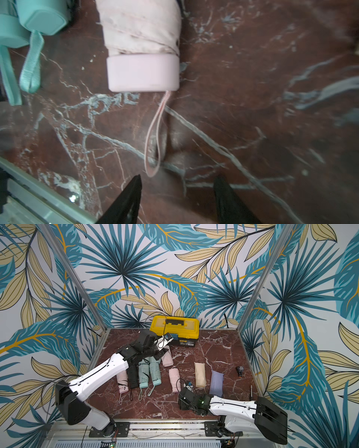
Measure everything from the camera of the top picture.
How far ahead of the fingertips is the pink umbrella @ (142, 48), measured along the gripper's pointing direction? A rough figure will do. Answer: 0.03 m
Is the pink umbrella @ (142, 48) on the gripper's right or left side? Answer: left
